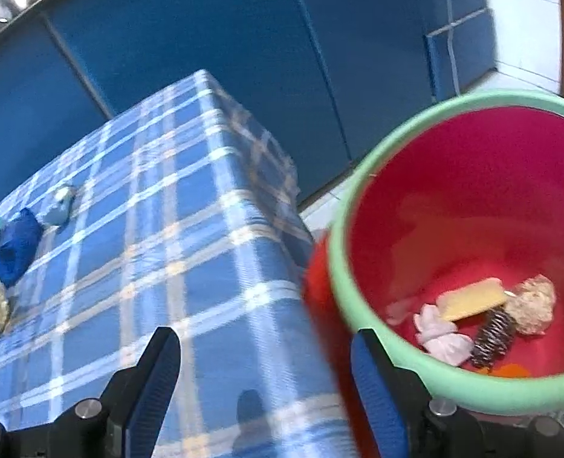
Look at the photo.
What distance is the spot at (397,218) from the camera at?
~32.1 centimetres
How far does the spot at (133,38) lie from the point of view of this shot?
~58.3 centimetres
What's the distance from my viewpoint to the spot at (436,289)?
~41.6 centimetres
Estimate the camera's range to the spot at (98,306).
~23.4 centimetres
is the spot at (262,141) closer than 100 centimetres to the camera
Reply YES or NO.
YES
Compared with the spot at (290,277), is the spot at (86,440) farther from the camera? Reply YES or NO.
NO
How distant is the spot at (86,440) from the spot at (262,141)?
~51.8 centimetres
